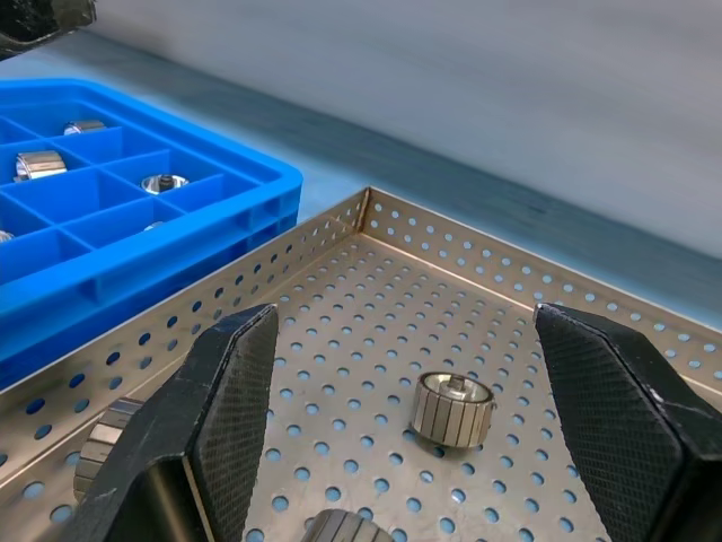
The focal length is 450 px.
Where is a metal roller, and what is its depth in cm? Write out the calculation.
Location: (452, 405)
Edges: (414, 402), (489, 417)
Apparent size = √((489 - 414)² + (417 - 402)²) = 76 px
Actual size ≈ 3.5 cm
Depth = focal length × actual size / apparent size = 450 × 3.5 / 76 = 20.7 cm
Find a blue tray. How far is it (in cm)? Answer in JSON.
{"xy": [81, 265], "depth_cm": 17.5}
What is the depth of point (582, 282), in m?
0.304
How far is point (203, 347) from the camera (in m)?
0.075
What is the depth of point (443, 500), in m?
0.187
